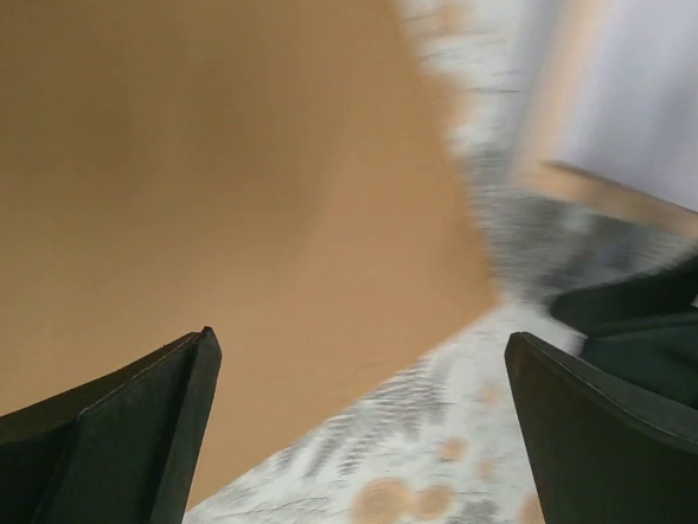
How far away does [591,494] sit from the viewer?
3.57 inches

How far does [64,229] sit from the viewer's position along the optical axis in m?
0.203

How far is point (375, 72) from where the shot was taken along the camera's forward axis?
0.235 m

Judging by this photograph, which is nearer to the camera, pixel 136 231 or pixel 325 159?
pixel 136 231

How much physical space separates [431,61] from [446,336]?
0.484 feet

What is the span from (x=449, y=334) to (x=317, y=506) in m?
0.126

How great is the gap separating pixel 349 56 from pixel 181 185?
93 mm

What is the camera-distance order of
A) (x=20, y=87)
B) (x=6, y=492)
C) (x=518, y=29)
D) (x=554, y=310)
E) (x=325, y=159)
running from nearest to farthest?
(x=6, y=492), (x=20, y=87), (x=325, y=159), (x=518, y=29), (x=554, y=310)

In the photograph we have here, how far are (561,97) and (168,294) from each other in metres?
0.216

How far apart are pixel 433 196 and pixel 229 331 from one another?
12.2 cm

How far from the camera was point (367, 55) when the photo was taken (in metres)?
0.232

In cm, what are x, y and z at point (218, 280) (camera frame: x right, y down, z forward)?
(-5.8, 0.8, 23.2)

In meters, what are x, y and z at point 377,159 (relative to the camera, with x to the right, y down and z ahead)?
(0.014, -0.049, 0.246)

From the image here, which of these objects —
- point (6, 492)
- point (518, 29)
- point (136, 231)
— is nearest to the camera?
point (6, 492)

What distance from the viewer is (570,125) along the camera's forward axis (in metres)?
0.292

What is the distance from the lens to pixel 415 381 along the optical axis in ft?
0.975

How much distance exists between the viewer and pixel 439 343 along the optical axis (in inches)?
11.43

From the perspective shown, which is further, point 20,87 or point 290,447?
point 290,447

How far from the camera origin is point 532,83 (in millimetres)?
266

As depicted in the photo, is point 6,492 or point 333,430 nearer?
point 6,492

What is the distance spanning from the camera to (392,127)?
0.246m

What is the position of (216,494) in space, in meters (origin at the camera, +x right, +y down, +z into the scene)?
(-0.069, 0.122, 0.265)

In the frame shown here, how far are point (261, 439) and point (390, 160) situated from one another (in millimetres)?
155
